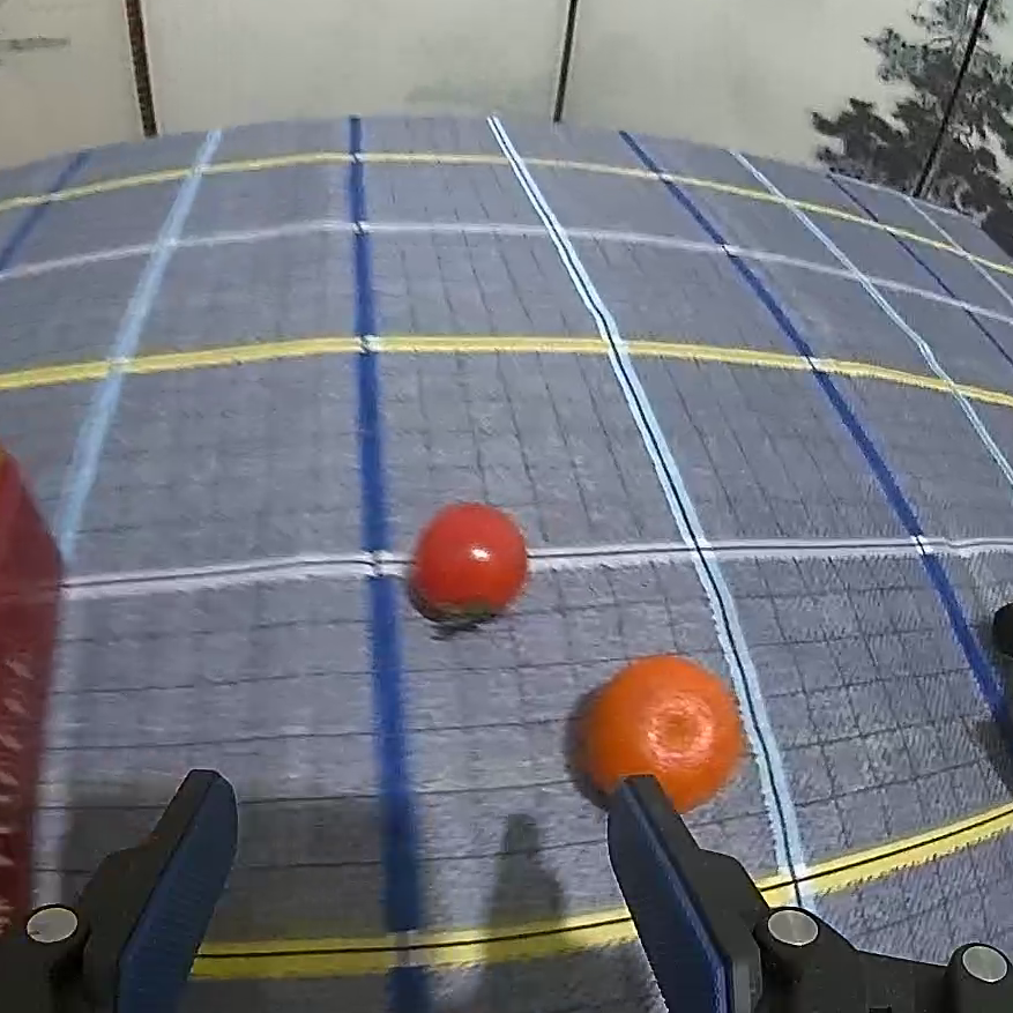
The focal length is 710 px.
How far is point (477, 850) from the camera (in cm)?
16.3
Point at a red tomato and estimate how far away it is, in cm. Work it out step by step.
Pixel: (470, 553)
Edge pixels: (460, 624), (480, 503)
Span in pixels = √((480 − 460)² + (624 − 503)²) = 123 px
Actual span ≈ 3.2 cm
Distance = focal length × actual span / span in pixels = 710 × 3.2 / 123 = 18.5 cm
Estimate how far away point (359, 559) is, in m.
0.21
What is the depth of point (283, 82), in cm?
65.2
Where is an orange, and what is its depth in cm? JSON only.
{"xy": [662, 715], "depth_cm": 15.3}
